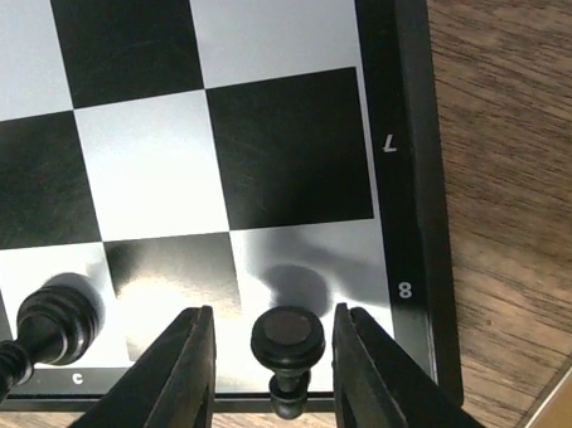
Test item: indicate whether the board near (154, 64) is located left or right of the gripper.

From the hand's current position, the board is to the left.

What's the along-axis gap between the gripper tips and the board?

The fingertips would draw level with the board after a forward move of 3.2 cm.

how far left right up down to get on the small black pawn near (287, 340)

To line the gripper up with the small black pawn near (287, 340), it should move 0.3 cm right and 0.3 cm down.

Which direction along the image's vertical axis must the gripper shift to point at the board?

In the camera picture, the jaws need to travel toward the board by going up.

